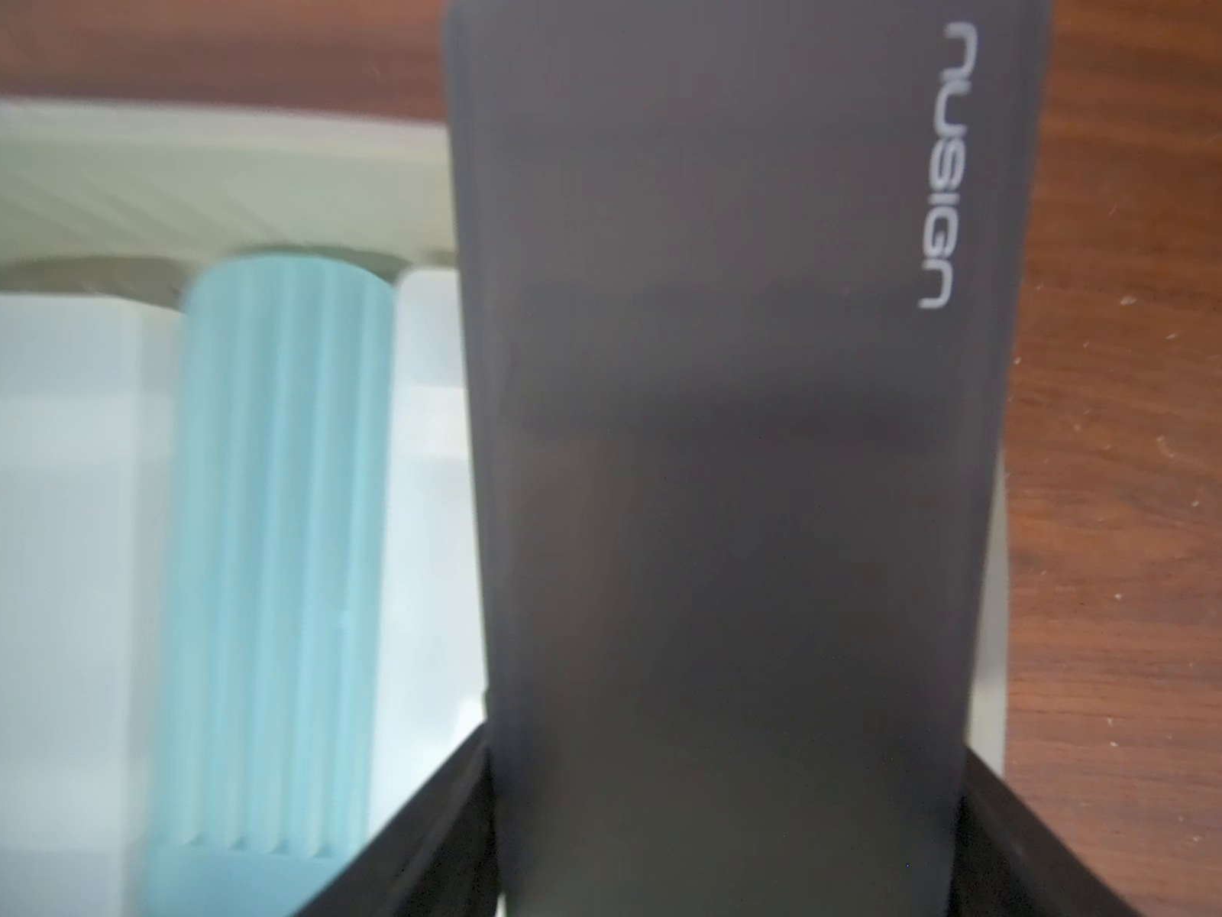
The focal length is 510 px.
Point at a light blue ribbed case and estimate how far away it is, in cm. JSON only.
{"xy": [288, 326], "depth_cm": 16.5}
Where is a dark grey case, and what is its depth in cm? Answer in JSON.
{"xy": [741, 183], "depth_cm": 6.0}
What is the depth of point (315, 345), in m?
0.165
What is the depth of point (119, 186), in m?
0.150
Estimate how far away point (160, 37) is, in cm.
19.6
